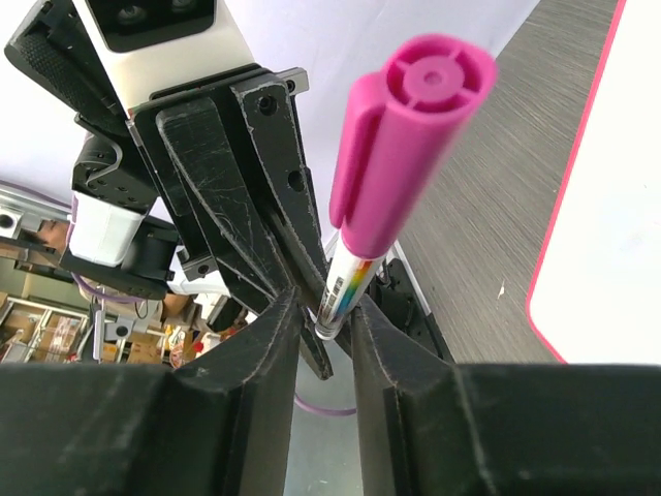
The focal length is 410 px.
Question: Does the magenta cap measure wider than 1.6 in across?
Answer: nope

